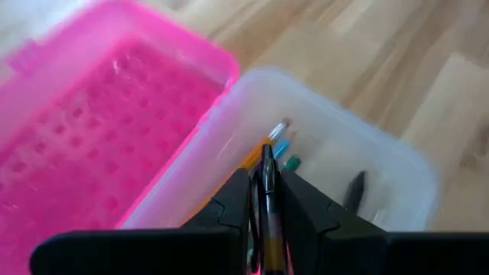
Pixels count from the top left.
Operator: Fingertips to the dark pen at pixel (268, 200): how far?
(A) 22 mm
(B) 11 mm
Robot: A
